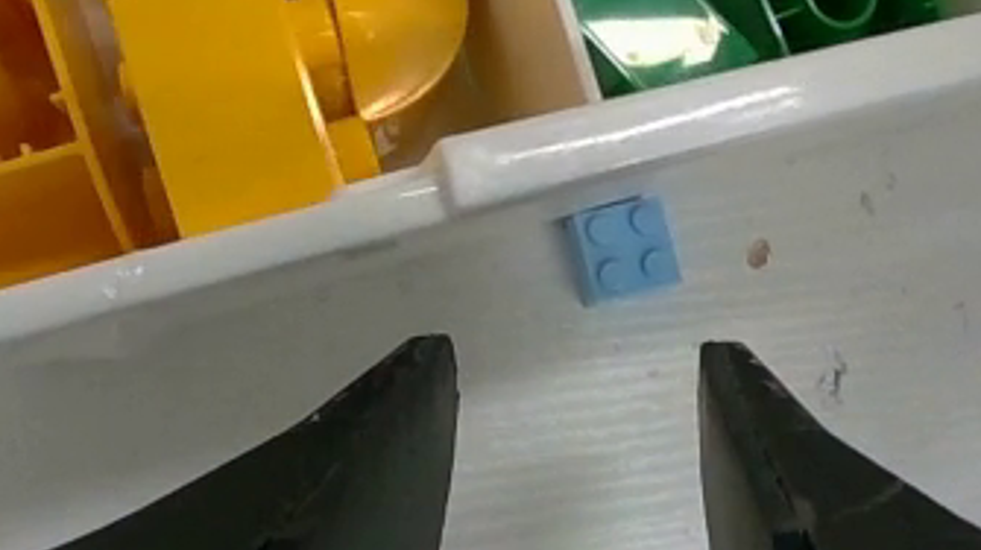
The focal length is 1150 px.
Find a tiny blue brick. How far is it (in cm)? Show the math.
Location: (622, 250)
Edges: (572, 265), (670, 237)
Apparent size = √((670 - 572)² + (265 - 237)²) = 102 px
Actual size ≈ 1.8 cm
Distance = focal length × actual size / apparent size = 1150 × 1.8 / 102 = 20.3 cm
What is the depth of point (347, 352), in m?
0.192
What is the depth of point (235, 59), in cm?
14.1
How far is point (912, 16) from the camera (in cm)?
19.5
